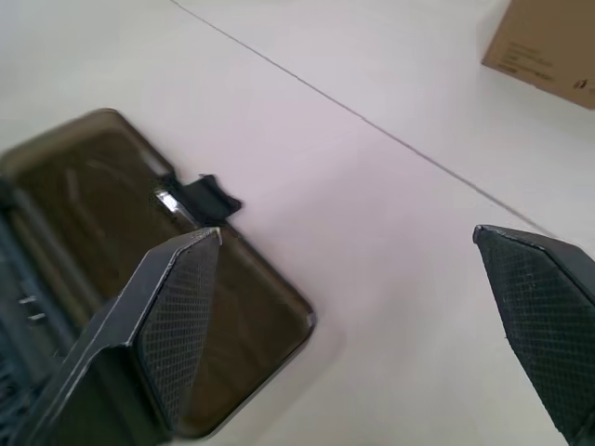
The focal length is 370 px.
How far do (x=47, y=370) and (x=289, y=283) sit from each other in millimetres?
108

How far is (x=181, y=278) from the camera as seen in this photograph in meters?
0.074

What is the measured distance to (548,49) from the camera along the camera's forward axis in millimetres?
270

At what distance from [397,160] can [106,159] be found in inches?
7.26

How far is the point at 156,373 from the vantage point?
0.062m

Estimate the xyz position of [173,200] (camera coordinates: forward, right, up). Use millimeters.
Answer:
(205, -67, 12)

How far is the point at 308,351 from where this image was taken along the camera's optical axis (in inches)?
6.45

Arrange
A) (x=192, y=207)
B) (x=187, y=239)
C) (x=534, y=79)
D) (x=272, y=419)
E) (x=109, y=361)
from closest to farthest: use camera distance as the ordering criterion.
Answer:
(x=109, y=361), (x=187, y=239), (x=272, y=419), (x=192, y=207), (x=534, y=79)

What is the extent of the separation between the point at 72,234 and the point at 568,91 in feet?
1.168

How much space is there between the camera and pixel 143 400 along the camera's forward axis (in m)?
0.061

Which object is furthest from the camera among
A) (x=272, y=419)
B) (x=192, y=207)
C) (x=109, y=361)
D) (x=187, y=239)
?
(x=192, y=207)

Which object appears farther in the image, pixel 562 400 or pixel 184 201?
pixel 184 201

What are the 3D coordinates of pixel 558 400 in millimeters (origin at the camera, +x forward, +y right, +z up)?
(69, 51, -34)

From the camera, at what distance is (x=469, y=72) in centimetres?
31.0

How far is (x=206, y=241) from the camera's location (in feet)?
0.304

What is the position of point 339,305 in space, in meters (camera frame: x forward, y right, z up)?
(0.176, 0.023, -0.040)

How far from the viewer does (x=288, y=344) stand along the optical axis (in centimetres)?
16.4

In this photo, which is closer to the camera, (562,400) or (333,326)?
(562,400)

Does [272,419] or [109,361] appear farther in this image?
[272,419]

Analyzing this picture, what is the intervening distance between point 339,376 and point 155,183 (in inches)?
5.75

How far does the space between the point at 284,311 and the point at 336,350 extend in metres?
0.030

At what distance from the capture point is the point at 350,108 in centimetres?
27.2

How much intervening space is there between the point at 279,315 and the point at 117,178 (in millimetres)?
128
